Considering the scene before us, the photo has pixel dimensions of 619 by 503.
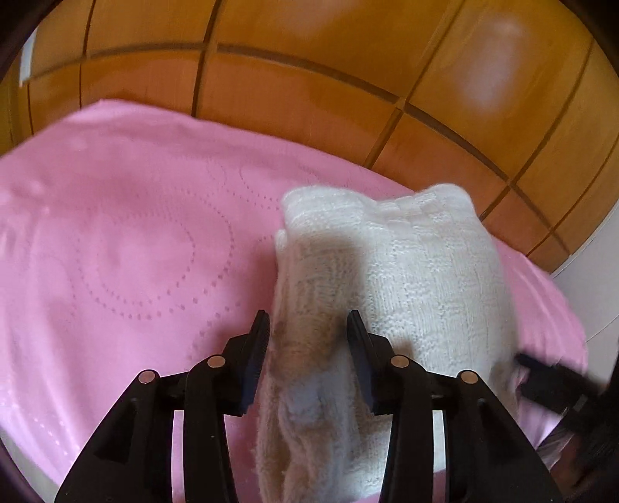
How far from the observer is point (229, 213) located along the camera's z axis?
0.231 m

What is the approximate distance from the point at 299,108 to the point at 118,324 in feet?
1.401

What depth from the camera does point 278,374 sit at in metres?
0.099

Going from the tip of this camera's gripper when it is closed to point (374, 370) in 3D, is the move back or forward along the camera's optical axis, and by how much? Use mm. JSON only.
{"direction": "back", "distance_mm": 59}

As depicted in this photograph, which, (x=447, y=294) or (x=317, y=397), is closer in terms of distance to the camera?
(x=317, y=397)

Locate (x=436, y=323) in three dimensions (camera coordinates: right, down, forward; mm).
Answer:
(71, 36, 115)

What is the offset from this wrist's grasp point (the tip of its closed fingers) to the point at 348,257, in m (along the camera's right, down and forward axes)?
(0.023, -0.036, 0.001)

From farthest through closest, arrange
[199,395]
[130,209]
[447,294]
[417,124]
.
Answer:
[417,124] → [130,209] → [447,294] → [199,395]

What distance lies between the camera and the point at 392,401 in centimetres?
6.1

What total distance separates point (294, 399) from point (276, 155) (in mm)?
339

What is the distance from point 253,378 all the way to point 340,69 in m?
0.447

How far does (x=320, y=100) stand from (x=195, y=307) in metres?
0.396

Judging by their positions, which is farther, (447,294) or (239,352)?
(447,294)

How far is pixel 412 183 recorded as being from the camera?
48.6 centimetres

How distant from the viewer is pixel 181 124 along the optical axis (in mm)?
327

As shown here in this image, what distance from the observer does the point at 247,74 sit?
0.323 m

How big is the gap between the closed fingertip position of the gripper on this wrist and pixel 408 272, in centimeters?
6.5

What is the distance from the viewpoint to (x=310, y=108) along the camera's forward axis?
1.237 ft

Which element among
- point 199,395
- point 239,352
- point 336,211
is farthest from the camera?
point 336,211

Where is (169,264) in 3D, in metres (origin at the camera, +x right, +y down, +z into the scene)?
(-0.113, 0.004, 0.172)

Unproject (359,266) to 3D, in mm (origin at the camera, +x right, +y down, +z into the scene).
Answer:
(28, 4, 129)

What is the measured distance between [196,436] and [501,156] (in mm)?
659

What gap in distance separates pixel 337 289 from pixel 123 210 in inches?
8.64

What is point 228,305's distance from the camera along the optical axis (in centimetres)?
17.1

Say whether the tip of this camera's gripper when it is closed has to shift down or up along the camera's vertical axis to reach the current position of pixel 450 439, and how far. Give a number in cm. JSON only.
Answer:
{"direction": "down", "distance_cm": 1.8}

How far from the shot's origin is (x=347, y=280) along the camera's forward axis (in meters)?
0.124

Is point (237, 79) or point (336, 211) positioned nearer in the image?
point (336, 211)
